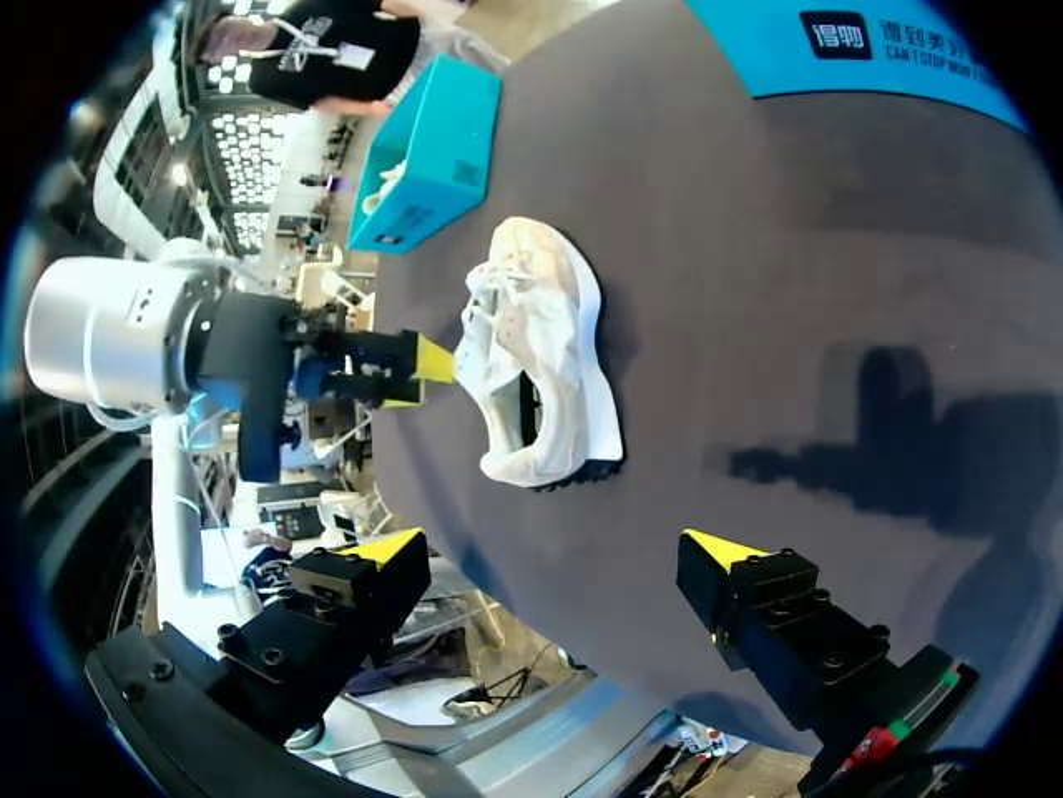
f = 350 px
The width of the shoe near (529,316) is 12.8 centimetres.
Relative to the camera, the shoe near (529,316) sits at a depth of 27.8 centimetres.
